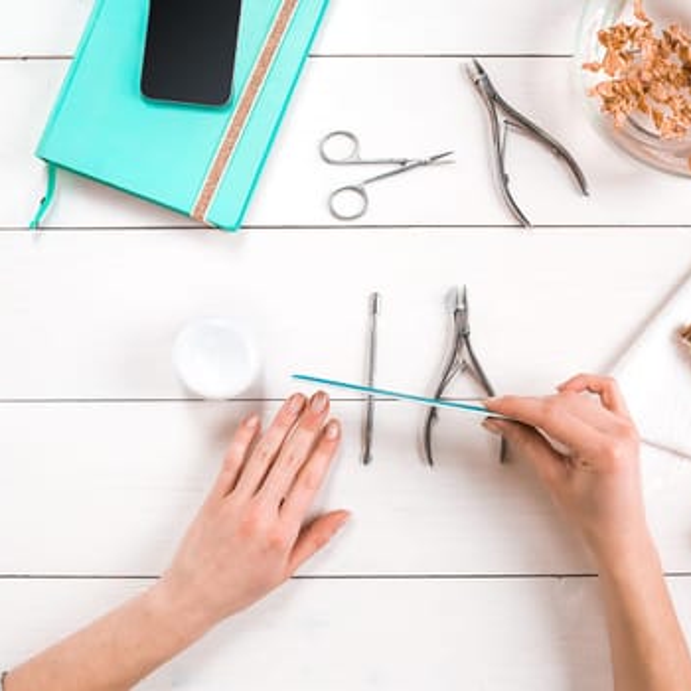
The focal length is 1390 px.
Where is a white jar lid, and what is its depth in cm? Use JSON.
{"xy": [216, 358], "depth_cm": 94.2}
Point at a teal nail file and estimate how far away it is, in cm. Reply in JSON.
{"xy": [399, 395], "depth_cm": 88.6}
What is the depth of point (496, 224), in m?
0.962
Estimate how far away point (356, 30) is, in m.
0.967
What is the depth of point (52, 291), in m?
0.978
